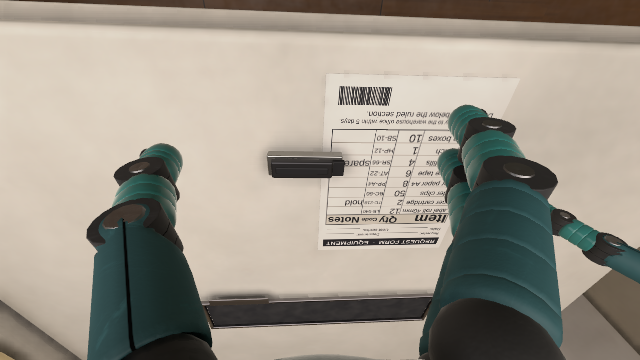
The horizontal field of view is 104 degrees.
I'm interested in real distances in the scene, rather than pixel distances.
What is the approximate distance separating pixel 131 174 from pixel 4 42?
0.43m

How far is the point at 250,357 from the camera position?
3.140 feet

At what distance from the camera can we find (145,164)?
104 mm

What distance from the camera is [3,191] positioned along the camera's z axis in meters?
0.46

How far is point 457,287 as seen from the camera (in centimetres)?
4.7

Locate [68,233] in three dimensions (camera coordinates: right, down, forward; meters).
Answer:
(-0.527, 0.112, 0.525)

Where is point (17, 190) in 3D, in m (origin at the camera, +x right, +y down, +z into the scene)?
(-0.549, 0.019, 0.455)

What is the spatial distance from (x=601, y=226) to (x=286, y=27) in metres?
0.84

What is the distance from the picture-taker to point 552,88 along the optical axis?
0.40m

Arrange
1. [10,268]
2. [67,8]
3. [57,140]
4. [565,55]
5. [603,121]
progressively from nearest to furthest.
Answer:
[67,8]
[565,55]
[57,140]
[603,121]
[10,268]

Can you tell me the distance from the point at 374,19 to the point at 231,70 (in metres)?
0.22

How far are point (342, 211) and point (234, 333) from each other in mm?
632

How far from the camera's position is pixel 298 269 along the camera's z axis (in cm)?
64.3

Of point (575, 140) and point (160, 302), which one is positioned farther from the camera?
point (575, 140)

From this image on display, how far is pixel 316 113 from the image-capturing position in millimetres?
400

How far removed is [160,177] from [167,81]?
1.095ft

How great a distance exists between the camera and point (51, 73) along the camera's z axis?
34.6 cm

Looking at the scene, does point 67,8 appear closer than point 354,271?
Yes

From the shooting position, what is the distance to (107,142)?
1.345 ft

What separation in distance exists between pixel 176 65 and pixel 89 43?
0.11 m

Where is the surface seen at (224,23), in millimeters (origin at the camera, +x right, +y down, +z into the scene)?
(-137, -225, 360)

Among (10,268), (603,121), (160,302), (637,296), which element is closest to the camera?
(160,302)

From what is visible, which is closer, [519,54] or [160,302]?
[160,302]
